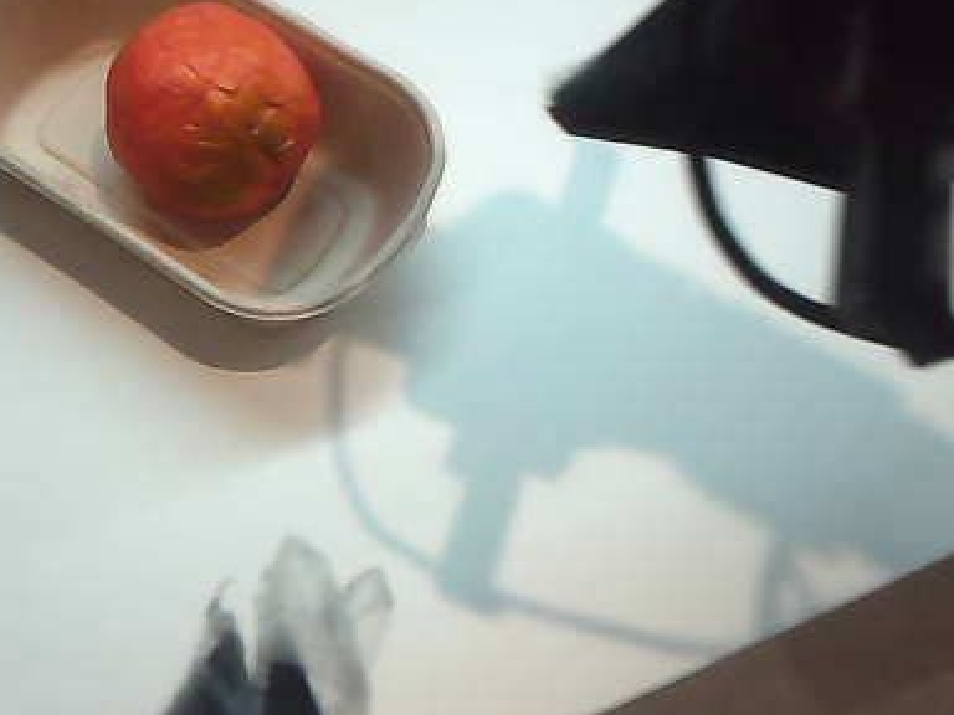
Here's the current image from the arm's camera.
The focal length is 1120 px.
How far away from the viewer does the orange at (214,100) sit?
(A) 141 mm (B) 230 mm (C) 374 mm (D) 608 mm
(C)
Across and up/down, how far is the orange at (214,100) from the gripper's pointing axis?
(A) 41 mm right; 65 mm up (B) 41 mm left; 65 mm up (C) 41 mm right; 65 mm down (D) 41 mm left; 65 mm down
(D)
